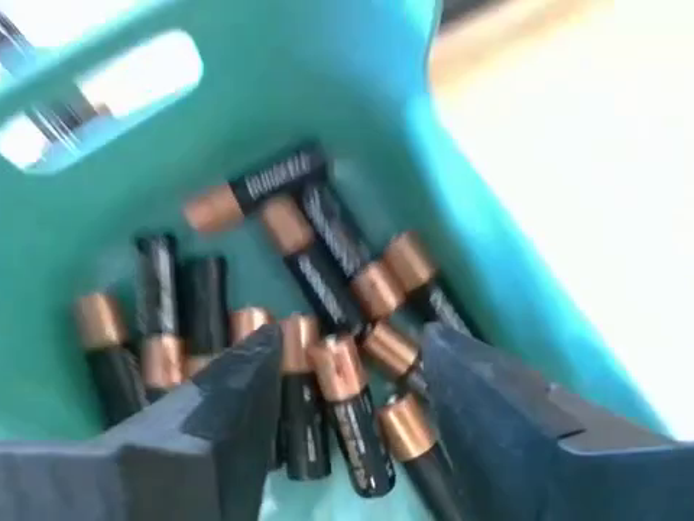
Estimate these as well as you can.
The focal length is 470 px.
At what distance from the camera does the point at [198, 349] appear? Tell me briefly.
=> Somewhere near 139 millimeters.
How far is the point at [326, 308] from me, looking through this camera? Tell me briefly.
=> The point at [326, 308] sits about 146 millimeters away.
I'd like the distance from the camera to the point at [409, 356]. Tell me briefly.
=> 145 millimeters from the camera.
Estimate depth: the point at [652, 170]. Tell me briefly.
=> Its depth is about 183 millimeters.
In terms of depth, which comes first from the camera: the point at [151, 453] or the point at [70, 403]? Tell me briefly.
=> the point at [151, 453]
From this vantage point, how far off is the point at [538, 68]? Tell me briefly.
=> 184 millimeters from the camera.
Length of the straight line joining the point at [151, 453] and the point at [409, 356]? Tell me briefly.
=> About 114 millimeters, straight-line.
